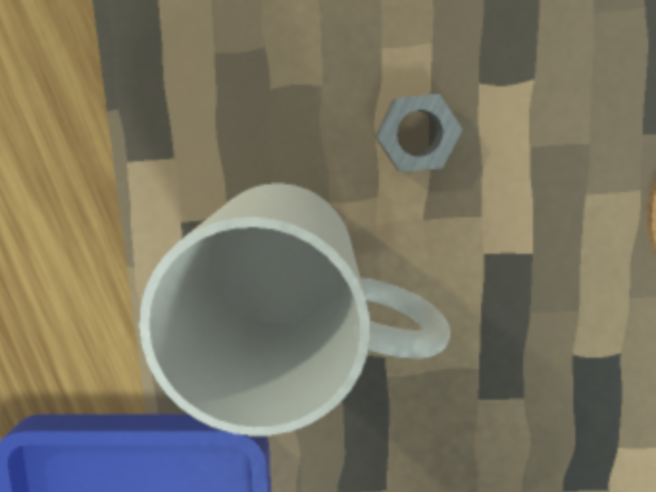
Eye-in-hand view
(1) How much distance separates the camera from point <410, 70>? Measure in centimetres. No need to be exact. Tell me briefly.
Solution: 27 cm or so.
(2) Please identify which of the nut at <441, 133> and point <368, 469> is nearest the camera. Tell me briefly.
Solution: The nut at <441, 133> is closer.
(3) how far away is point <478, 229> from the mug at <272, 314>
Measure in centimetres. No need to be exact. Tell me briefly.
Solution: approx 11 cm
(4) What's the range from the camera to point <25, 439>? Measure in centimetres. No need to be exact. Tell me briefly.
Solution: Point <25, 439> sits about 28 cm away.
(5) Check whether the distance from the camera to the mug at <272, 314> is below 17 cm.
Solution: No.
